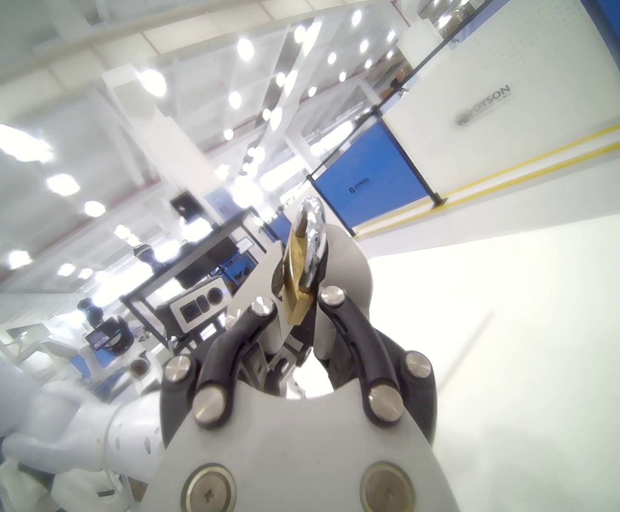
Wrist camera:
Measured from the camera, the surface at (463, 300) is 0.4 m away.
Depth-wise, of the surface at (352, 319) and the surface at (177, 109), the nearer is the surface at (352, 319).
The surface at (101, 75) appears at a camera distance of 2.6 m.
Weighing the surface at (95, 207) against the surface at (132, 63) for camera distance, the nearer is the surface at (132, 63).
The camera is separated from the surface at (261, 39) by 3.8 m.
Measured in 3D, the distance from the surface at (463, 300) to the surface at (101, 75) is 4.2 m.
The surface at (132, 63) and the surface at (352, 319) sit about 4.2 m from each other.
